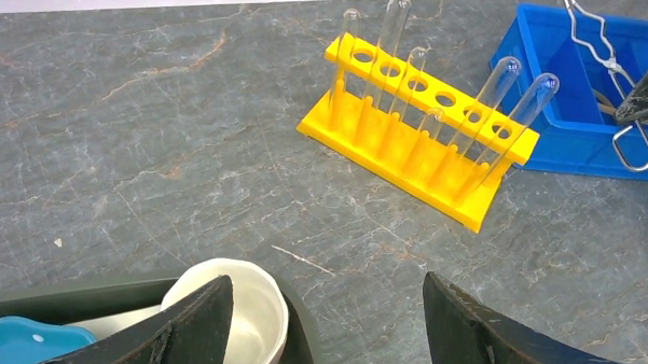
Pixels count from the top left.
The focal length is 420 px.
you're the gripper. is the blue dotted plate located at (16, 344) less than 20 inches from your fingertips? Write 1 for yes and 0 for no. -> 1
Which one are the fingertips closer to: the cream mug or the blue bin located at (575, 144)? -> the cream mug
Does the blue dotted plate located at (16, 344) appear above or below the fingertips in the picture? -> below
